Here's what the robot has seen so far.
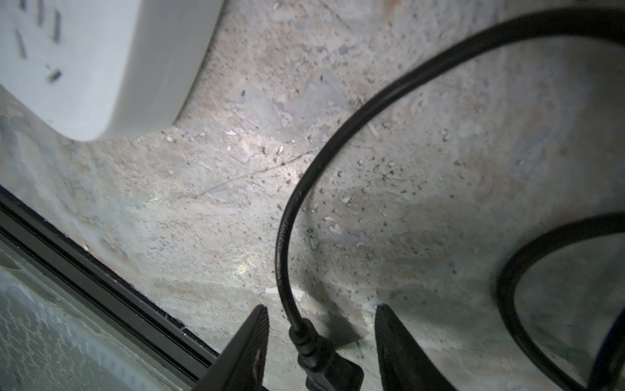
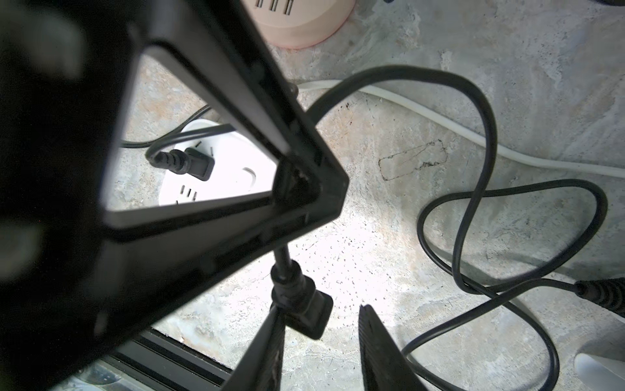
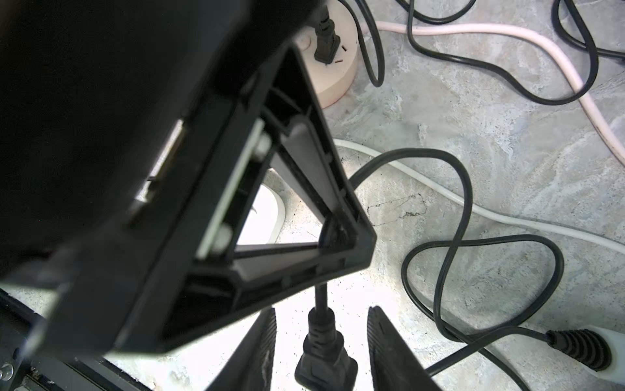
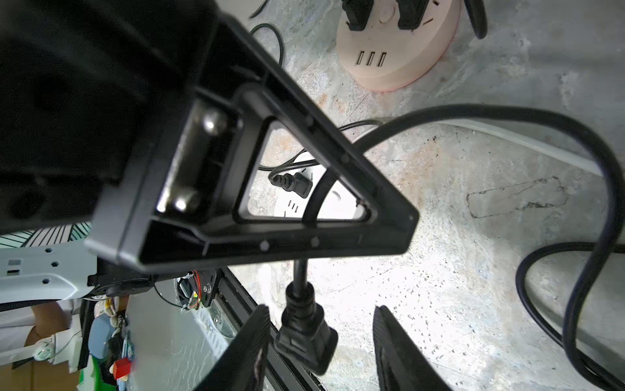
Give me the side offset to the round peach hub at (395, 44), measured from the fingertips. Right: 2.6 inches
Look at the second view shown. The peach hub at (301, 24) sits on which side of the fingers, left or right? Left
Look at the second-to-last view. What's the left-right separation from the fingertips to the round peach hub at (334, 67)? Right: 0.6 inches
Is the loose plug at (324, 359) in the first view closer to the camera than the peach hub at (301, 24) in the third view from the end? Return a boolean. True
